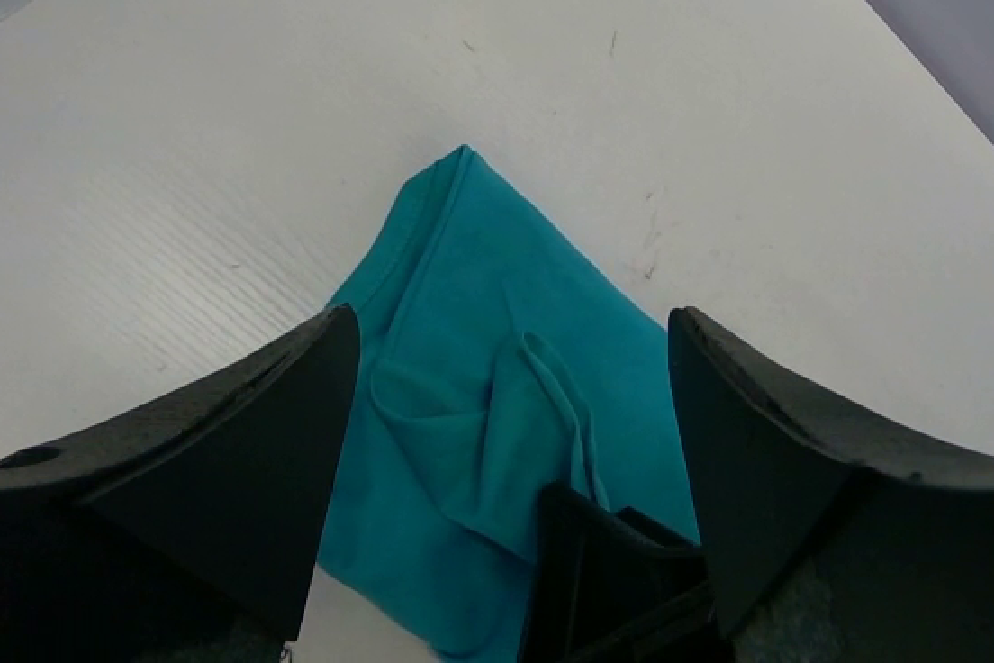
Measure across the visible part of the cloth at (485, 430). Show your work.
Actual size ≈ 17.1 cm
Edge pixels: (343, 581), (617, 292)
Apparent size = √((617 − 343)² + (581 − 292)²) = 398 px
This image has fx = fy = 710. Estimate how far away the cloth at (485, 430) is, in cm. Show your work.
Depth = focal length × actual size / apparent size = 710 × 17.1 / 398 = 30.5 cm
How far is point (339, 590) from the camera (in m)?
0.28
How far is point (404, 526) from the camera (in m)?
0.28
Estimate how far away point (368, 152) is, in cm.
33.1
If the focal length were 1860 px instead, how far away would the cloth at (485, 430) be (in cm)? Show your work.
Depth = focal length × actual size / apparent size = 1860 × 17.1 / 398 = 79.9 cm
